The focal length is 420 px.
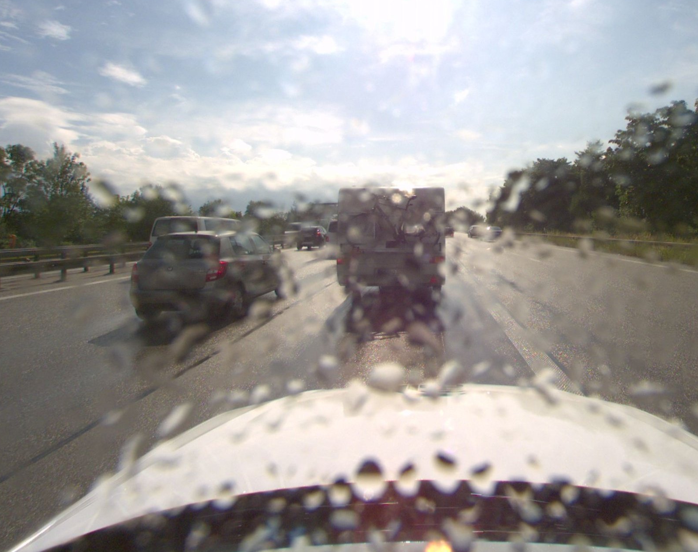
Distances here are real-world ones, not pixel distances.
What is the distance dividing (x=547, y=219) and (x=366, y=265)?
42004 mm

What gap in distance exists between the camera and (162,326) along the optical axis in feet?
23.4

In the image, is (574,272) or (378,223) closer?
(378,223)

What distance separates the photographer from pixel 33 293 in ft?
40.3

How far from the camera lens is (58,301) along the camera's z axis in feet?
34.6

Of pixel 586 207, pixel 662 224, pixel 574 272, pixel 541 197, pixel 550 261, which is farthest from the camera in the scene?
pixel 541 197

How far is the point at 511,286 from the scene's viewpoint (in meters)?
10.2

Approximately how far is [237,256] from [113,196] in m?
72.9

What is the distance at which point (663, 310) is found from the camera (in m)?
6.75

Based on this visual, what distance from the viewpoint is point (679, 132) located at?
22.8 meters

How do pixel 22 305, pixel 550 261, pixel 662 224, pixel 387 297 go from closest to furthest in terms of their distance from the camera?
pixel 387 297 < pixel 22 305 < pixel 550 261 < pixel 662 224

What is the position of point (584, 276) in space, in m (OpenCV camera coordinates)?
(7.05, 0.06, 11.70)

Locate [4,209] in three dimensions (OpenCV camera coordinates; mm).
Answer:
(-31659, -6523, 45937)

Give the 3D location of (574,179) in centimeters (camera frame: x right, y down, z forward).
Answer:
(2387, -988, 4055)

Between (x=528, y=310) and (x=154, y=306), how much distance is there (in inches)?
237

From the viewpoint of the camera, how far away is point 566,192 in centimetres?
4002

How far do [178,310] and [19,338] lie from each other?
2.07 metres

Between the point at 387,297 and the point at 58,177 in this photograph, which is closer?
the point at 387,297

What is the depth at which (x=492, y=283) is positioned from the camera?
35.8 feet

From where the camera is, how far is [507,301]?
8.07 metres

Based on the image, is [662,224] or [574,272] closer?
[574,272]

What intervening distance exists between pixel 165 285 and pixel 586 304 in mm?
7191

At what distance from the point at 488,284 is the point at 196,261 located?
7.13 m
